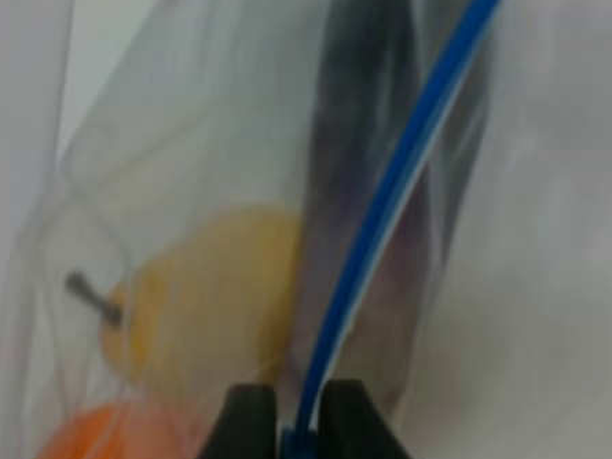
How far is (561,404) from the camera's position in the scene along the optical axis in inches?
6.76

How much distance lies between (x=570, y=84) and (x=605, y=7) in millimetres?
16

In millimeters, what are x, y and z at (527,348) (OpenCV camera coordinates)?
(46, 25, 177)

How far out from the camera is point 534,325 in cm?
17.6

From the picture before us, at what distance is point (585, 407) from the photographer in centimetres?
16.9

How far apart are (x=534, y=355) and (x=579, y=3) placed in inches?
2.84

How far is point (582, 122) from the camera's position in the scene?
0.17m

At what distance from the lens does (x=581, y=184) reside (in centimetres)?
17.0

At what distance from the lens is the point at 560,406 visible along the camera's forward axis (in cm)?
17.2

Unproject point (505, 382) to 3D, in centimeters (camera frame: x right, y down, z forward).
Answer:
(4.3, 3.3, 18.0)

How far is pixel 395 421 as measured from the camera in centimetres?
20.7

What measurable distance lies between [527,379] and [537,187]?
0.133 ft

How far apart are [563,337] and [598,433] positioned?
2.0 centimetres

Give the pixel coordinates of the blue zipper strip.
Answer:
[391, 205]

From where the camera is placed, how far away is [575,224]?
0.560 ft
